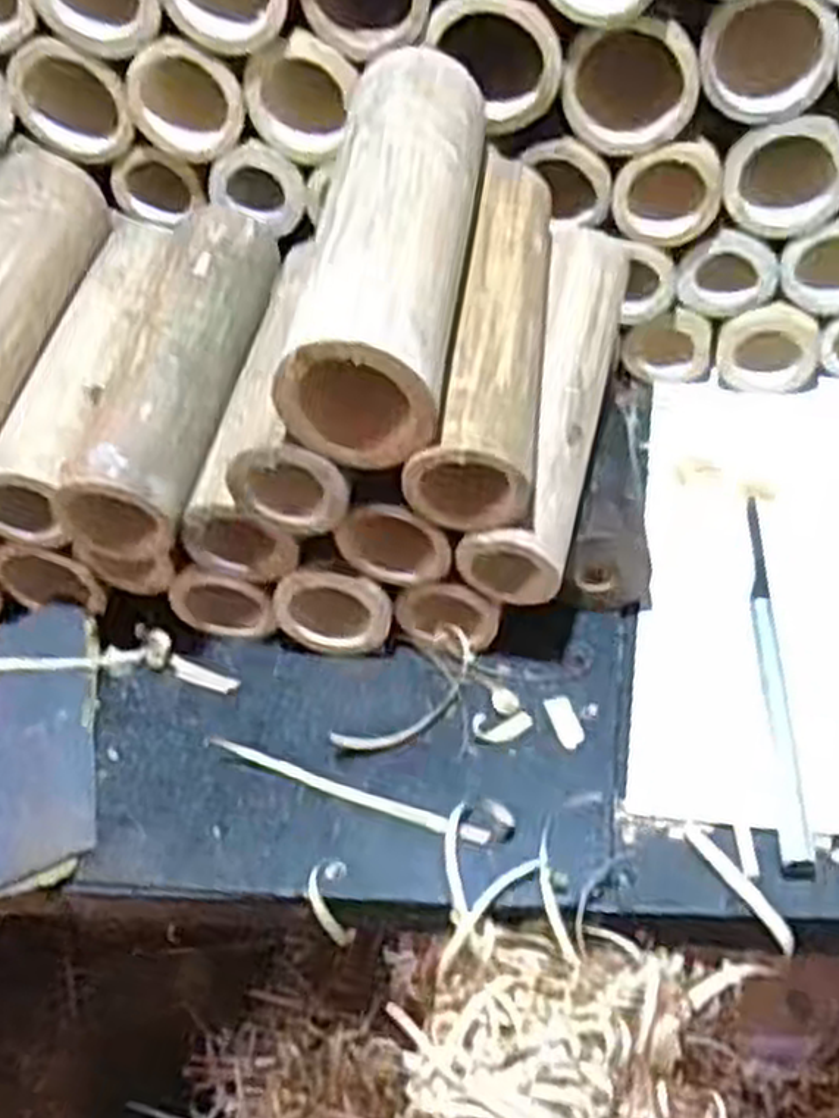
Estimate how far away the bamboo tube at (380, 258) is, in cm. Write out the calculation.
Edges: (449, 56), (335, 463)
Physical size ≈ 16.8 cm
Size in pixels = √((449 - 335)² + (463 - 56)²) = 423 px
Focal length ≈ 1100 px
Distance = focal length · physical size / size in pixels = 1100 · 16.8 / 423 = 43.7 cm
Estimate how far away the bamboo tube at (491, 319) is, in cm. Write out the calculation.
Edges: (545, 183), (452, 533)
Physical size ≈ 15.1 cm
Size in pixels = √((545 - 452)² + (533 - 183)²) = 362 px
Distance = focal length · physical size / size in pixels = 1100 · 15.1 / 362 = 45.9 cm
